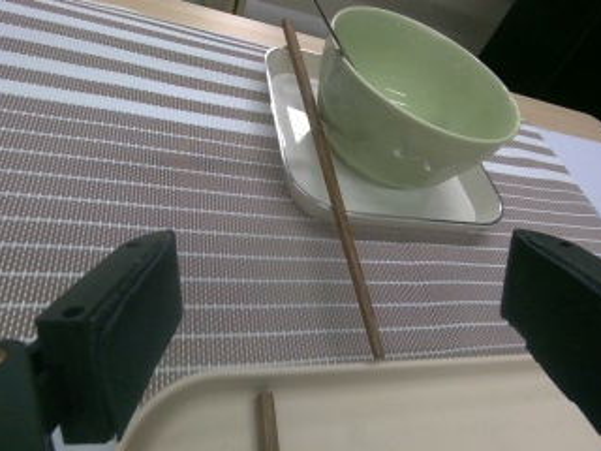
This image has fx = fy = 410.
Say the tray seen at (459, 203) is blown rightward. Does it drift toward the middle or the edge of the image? the edge
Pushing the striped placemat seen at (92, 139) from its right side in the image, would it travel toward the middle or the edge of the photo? the edge
